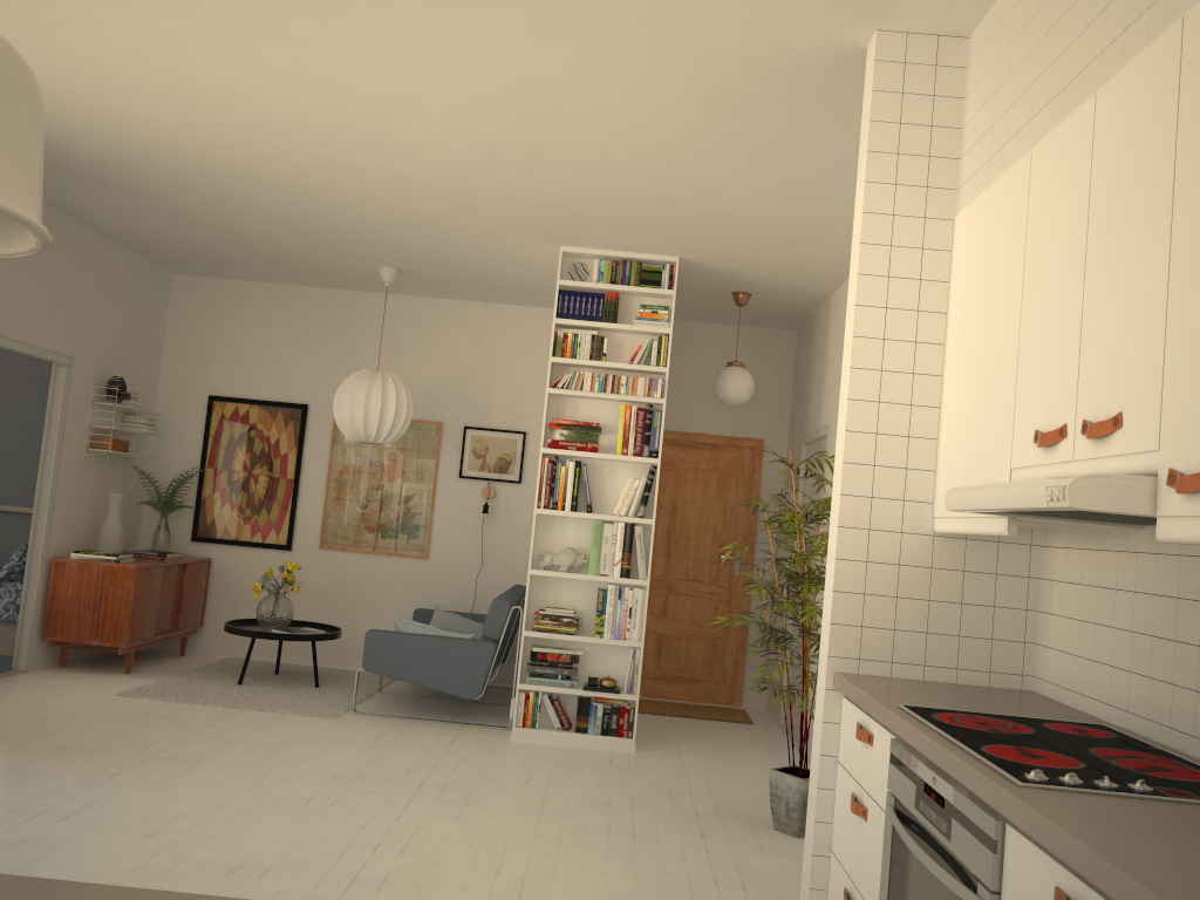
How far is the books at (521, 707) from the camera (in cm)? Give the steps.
Edges: (524, 691), (517, 727)
Real size ≈ 21.2 cm
Size in pixels = √((524 − 517)² + (727 − 691)²) = 37 px
Focal length ≈ 1040 px
Distance = focal length × real size / size in pixels = 1040 × 21.2 / 37 = 595.9 cm
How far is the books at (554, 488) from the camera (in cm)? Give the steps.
Edges: (558, 462), (551, 509)
Real size ≈ 28.6 cm
Size in pixels = √((558 − 551)² + (509 − 462)²) = 48 px
Distance = focal length × real size / size in pixels = 1040 × 28.6 / 48 = 619.7 cm
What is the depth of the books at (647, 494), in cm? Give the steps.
Edges: (655, 466), (639, 518)
Real size ≈ 32.4 cm
Size in pixels = √((655 − 639)² + (518 − 466)²) = 54 px
Distance = focal length × real size / size in pixels = 1040 × 32.4 / 54 = 624.0 cm
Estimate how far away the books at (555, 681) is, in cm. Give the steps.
Edges: (526, 678), (578, 684)
Real size ≈ 31.2 cm
Size in pixels = √((578 − 526)² + (684 − 678)²) = 52 px
Distance = focal length × real size / size in pixels = 1040 × 31.2 / 52 = 624.0 cm
